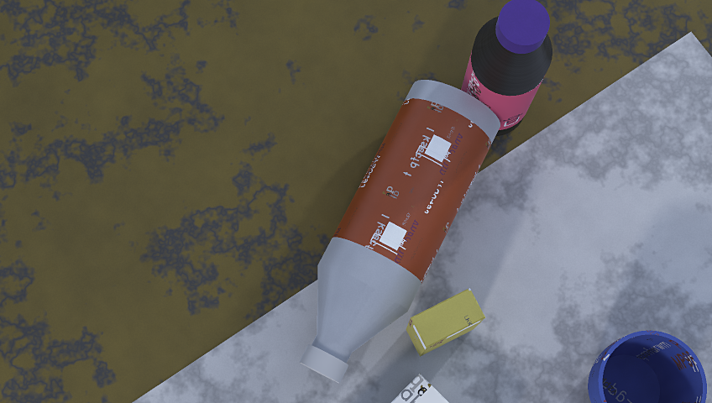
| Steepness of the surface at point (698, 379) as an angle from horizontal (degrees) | 88 |
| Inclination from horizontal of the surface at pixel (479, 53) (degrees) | 68 |
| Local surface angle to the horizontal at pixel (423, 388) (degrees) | 0 |
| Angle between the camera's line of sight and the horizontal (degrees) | 77 |
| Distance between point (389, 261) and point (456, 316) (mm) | 55 |
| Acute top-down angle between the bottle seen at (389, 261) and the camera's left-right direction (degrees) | 63 |
